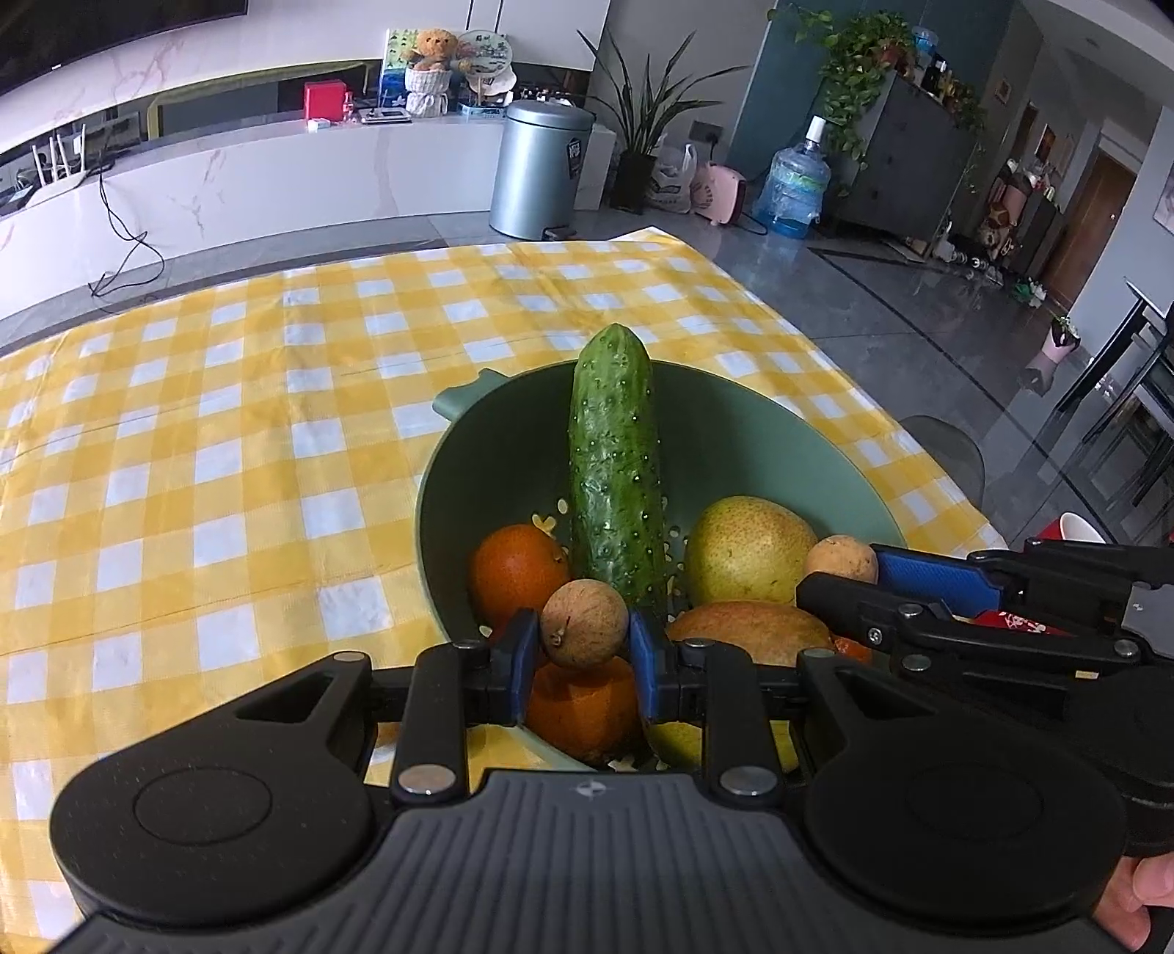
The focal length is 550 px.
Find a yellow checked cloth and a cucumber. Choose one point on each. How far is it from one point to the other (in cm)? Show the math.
Yellow checked cloth: at (213, 461), depth ≈ 25.6 cm
Cucumber: at (617, 508), depth ≈ 20.9 cm
Offset in the image plane ≈ 22.3 cm
Depth offset = 25.6 − 20.9 = 4.7 cm
Total distance = √(offset in the image plane² + depth offset²) = √(22.3² + 4.7²) = 22.8 cm
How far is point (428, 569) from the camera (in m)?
0.158
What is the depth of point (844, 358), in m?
1.425
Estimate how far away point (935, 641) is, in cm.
11.0
